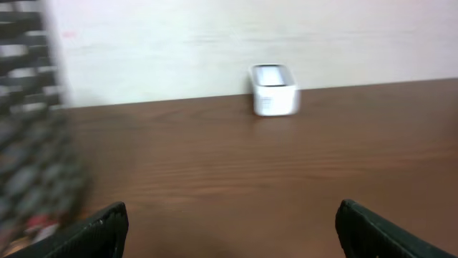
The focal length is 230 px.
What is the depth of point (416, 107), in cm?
58.1
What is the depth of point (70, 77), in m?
0.520
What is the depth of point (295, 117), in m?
0.525
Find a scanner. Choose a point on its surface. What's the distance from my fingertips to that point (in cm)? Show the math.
Where the fingertips would meet: at (228, 211), depth ≈ 9.5 cm
Scanner: at (273, 99), depth ≈ 51.0 cm
Forward = object depth - fingertip depth = 51.0 - 9.5 = 41.5 cm
Right of the fingertips ≈ 9.4 cm
Down from the fingertips ≈ -9.8 cm
Straight-line distance = √(forward² + right² + down²) = √(41.5² + 9.4² + (-9.8)²) = 43.7 cm
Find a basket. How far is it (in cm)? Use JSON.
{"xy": [32, 165], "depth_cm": 20.7}
